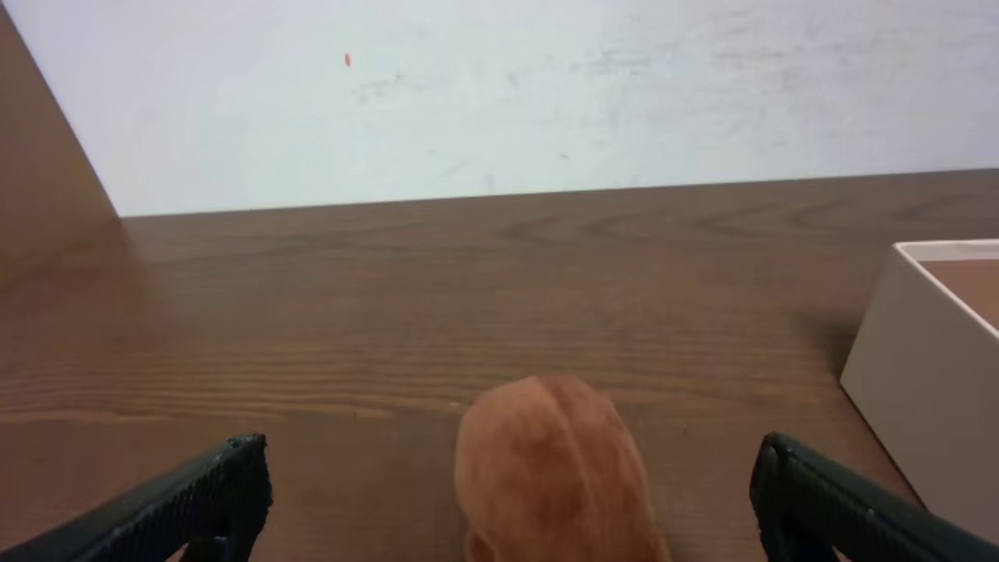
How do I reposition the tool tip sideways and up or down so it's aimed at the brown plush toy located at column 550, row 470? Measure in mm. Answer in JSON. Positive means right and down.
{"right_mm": 19, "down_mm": 79}
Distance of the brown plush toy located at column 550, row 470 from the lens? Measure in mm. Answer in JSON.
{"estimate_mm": 195}
